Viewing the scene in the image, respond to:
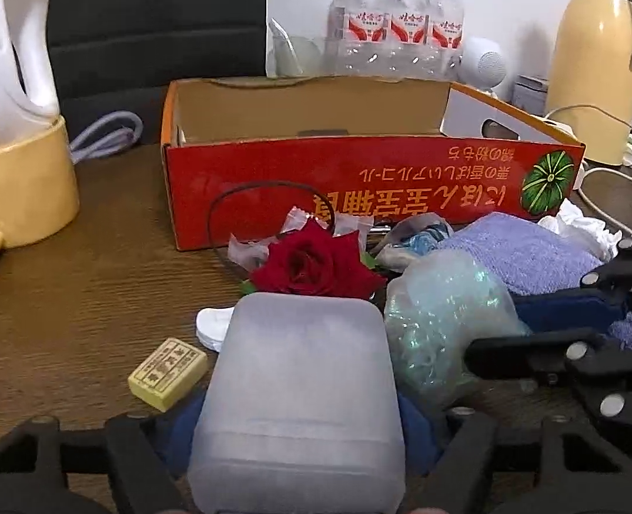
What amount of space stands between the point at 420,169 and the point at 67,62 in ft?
1.260

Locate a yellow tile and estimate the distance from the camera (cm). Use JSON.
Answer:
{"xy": [168, 373], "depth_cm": 17.1}

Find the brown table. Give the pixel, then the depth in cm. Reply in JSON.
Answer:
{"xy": [40, 314], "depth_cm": 21.0}

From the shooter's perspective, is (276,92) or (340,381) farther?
(276,92)

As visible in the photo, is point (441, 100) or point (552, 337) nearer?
point (552, 337)

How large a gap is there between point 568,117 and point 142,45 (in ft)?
1.782

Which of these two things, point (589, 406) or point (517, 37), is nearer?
point (589, 406)

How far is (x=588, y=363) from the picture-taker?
0.373ft

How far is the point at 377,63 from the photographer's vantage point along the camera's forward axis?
54.8 centimetres

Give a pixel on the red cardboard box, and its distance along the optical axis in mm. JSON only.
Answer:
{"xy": [364, 185], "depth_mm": 275}

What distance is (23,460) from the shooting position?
7.2 centimetres

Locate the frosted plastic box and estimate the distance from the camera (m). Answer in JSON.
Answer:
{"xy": [299, 391], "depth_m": 0.125}

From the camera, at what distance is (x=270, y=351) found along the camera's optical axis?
0.139m

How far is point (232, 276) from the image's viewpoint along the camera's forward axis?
0.819 ft

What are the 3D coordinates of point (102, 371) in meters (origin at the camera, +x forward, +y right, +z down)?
(0.182, -0.099, 0.052)

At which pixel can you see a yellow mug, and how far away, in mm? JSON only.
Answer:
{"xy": [17, 191], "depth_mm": 249}

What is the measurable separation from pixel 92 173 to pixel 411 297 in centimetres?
34.4

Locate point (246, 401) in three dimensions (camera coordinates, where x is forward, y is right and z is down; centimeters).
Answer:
(12.0, -2.0, 4.1)

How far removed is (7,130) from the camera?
228mm

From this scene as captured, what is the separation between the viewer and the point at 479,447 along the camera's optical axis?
8.2cm

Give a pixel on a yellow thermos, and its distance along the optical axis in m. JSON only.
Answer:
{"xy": [599, 56], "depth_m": 0.449}

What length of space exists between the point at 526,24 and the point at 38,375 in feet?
2.627

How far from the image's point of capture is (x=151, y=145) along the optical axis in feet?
1.460
